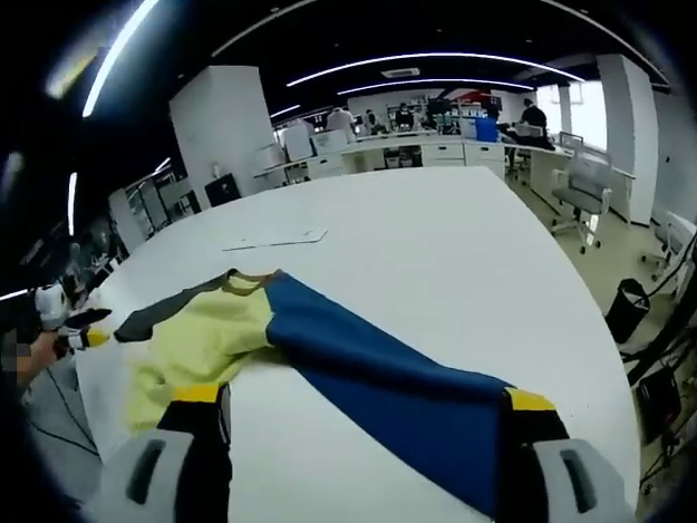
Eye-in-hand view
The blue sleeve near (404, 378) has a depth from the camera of 18 centimeters.
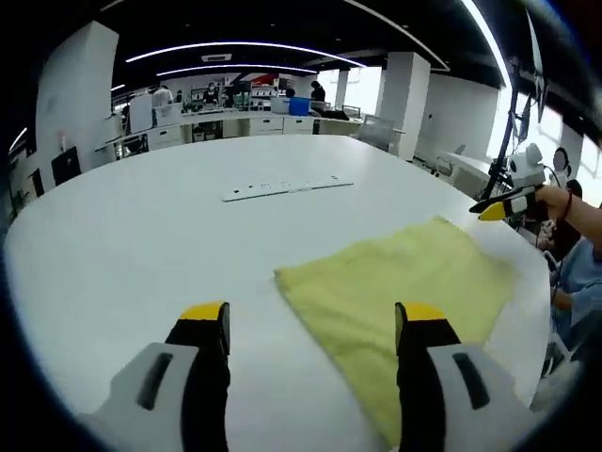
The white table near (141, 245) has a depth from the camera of 21 centimeters.
